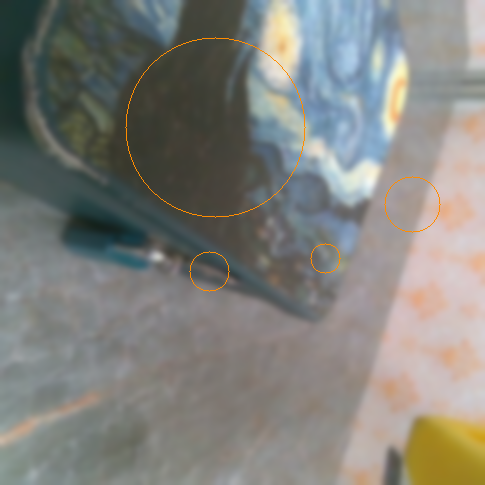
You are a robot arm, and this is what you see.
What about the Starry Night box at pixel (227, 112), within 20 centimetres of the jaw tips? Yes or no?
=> Yes
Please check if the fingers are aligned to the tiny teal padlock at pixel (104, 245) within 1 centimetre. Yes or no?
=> No
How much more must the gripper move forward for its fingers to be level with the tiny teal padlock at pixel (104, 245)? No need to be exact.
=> About 8 centimetres
